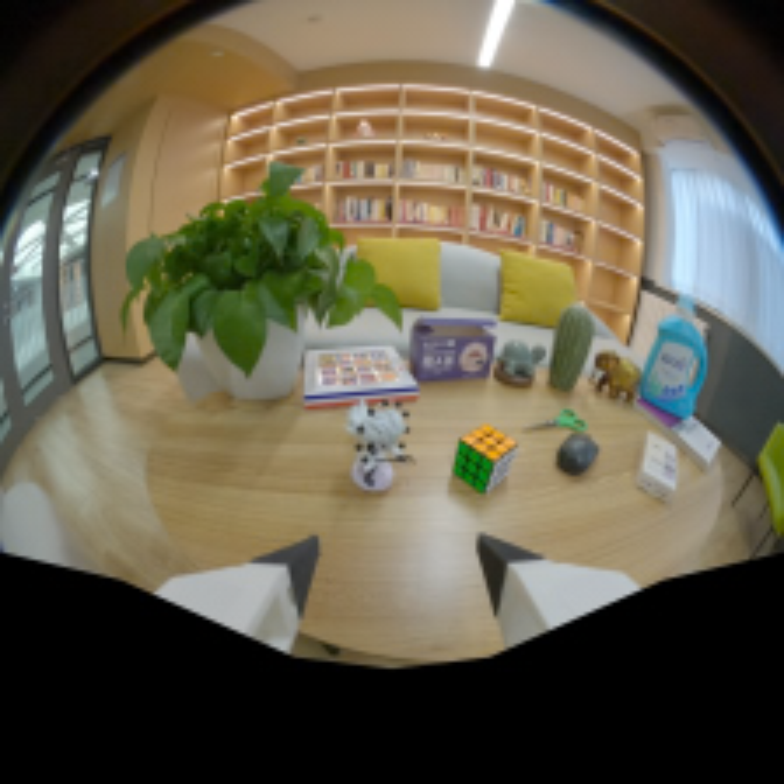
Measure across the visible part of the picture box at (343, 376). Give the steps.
Real size ≈ 18.6 cm
Edges: (306, 376), (411, 376)
Apparent size = 411 − 306 = 105 px
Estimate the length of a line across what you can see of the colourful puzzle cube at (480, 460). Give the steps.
Real size ≈ 7.5 cm
Edges: (466, 485), (499, 431)
Apparent size = √((499 − 466)² + (485 − 431)²) = 63 px
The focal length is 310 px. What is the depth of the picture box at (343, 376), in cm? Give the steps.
Depth = focal length × real size ÷ apparent size = 310 × 18.6 ÷ 105 = 54.9 cm
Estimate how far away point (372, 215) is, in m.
2.270
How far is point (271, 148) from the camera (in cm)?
184.1
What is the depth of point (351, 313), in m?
0.522
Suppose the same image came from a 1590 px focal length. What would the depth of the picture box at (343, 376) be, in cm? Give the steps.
Depth = focal length × real size ÷ apparent size = 1590 × 18.6 ÷ 105 = 281.7 cm
